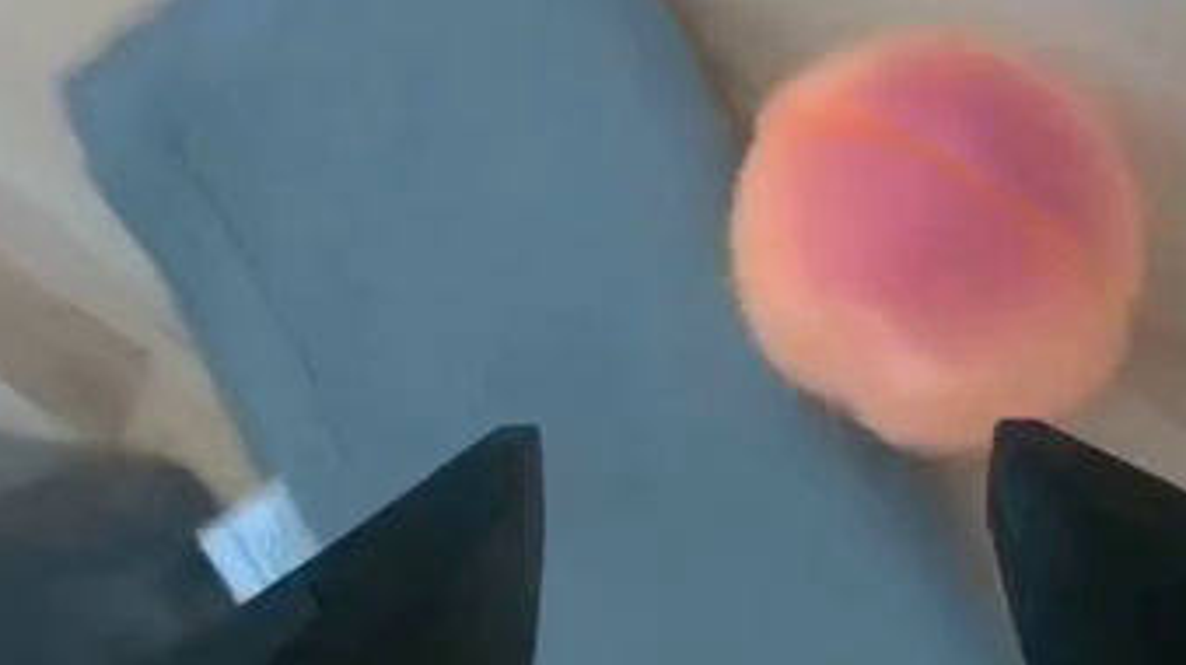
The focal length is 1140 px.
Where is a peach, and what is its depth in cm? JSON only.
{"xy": [942, 236], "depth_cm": 13.0}
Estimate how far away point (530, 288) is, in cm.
18.6
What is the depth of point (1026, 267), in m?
0.13
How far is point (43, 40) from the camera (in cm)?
24.0
